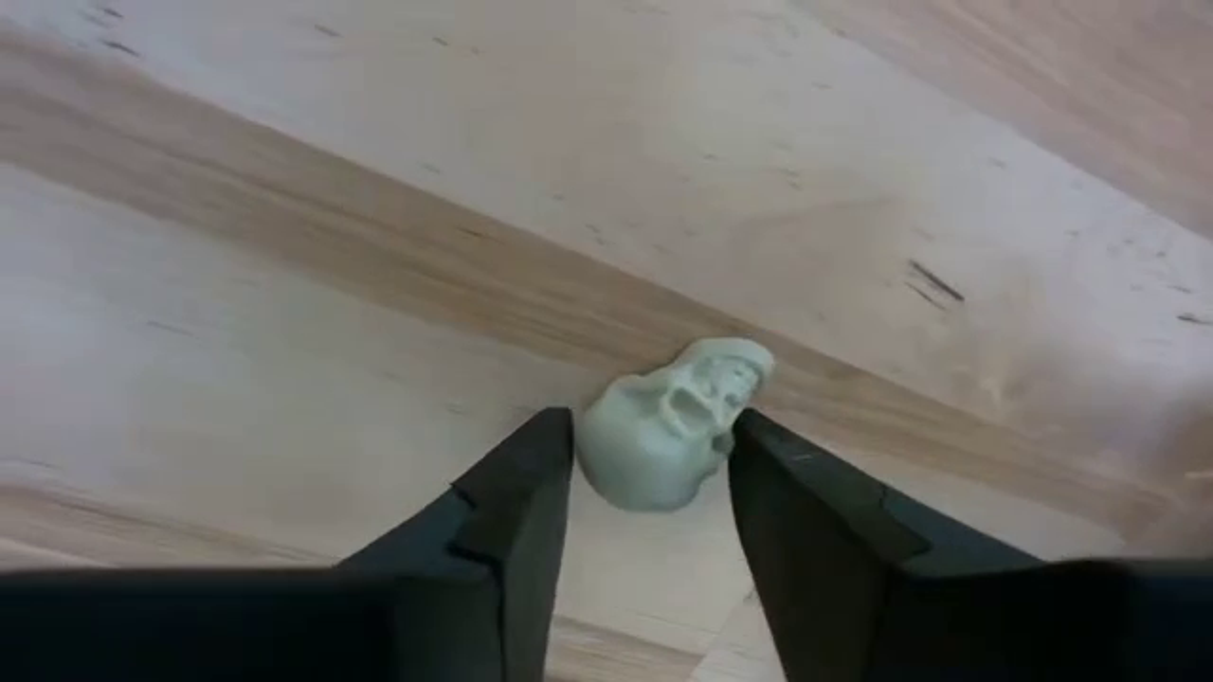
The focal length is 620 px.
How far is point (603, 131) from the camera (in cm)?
8.8
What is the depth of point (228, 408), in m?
0.100
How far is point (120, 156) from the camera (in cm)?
8.5
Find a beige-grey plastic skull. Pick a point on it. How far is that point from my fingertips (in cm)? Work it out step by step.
Where the fingertips would meet: at (662, 442), depth ≈ 10.9 cm
Beige-grey plastic skull: at (654, 429), depth ≈ 9.4 cm
Ahead = object depth − fingertip depth = 9.4 − 10.9 = -1.5 cm
Right of the fingertips ≈ -0.3 cm
Down from the fingertips ≈ -0.5 cm
Distance = √(ahead² + right² + down²) = √((-1.5)² + (-0.3)² + (-0.5)²) = 1.6 cm
